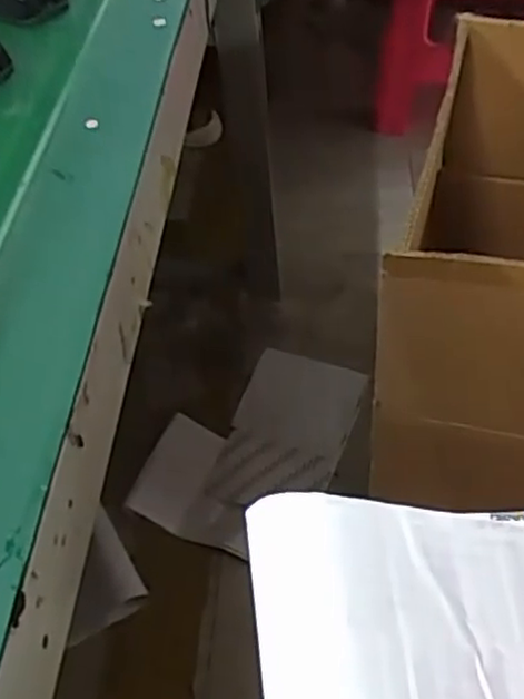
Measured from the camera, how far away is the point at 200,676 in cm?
94.2

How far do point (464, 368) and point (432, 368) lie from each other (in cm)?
2.6

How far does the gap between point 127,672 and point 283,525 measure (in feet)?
2.582

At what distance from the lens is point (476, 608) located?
24.7 cm

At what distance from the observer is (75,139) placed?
1.306 feet

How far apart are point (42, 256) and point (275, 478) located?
816 mm

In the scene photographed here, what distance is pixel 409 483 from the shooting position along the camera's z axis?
72.4 cm

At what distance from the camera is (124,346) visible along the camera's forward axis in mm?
343

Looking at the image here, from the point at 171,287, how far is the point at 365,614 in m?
1.065

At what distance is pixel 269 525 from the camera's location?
24.2 cm

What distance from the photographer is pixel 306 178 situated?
5.176ft

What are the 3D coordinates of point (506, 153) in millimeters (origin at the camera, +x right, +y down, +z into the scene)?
(263, -211, 847)

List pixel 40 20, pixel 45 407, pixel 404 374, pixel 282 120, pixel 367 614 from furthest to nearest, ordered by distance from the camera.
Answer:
pixel 282 120 → pixel 404 374 → pixel 40 20 → pixel 45 407 → pixel 367 614

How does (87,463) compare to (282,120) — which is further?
(282,120)

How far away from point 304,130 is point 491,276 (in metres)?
1.096

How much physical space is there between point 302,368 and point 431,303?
0.607m

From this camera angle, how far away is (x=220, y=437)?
115.7cm

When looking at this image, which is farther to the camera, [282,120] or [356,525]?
[282,120]

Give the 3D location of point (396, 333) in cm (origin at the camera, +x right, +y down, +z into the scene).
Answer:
(10.7, -1.3, 62.0)

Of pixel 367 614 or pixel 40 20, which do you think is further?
pixel 40 20

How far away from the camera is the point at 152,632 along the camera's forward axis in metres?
0.965

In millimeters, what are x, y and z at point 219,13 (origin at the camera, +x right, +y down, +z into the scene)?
(-48, -383, 895)

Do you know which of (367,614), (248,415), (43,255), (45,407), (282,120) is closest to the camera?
(367,614)
